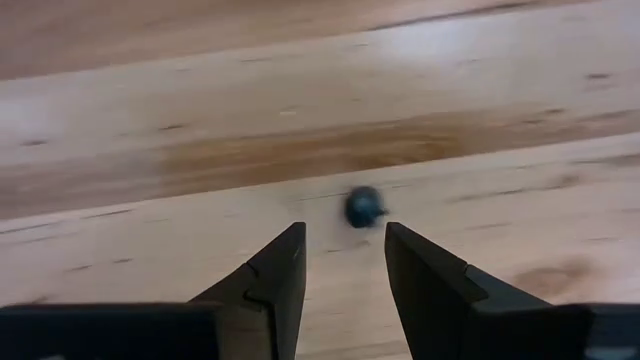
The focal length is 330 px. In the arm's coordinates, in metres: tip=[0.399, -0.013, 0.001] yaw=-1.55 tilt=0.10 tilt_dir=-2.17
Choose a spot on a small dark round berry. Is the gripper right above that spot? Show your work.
Small dark round berry: at (365, 206)
Going straight down, the gripper lands at: (346, 220)
Offset right in the image ≈ 0.006 m
Offset up in the image ≈ 0.007 m
Image right, in the arm's axes = (cos(yaw), sin(yaw)) = (cos(-1.55), sin(-1.55)) = (0.021, -1.000)
Image up, in the arm's axes = (-sin(yaw), cos(yaw)) = (1.000, 0.021)
Move = offset right × image right + offset up × image up = 0.006 × (0.021, -1.000) + 0.007 × (1.000, 0.021) = (0.007, -0.006) m
Target = tip + move = (0.399, -0.013) + (0.007, -0.006) = (0.406, -0.019) m
Length of the move = √(0.007² + (-0.006)²) = 0.009 m
Lined up (within 0.02 m)? 0.009 < 0.02, so yes
